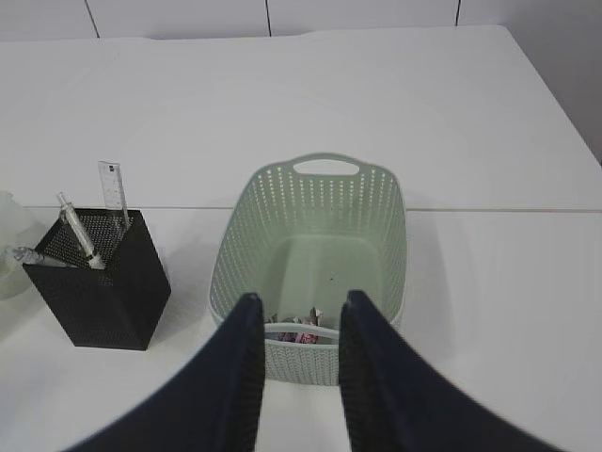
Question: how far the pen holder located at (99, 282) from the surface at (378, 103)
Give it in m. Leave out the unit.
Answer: 0.528

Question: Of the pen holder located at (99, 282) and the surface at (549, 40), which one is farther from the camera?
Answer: surface at (549, 40)

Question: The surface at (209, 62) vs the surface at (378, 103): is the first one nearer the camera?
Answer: No

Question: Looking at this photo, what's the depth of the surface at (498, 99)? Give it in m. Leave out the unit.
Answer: 0.727

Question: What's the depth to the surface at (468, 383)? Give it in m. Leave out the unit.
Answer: 0.376

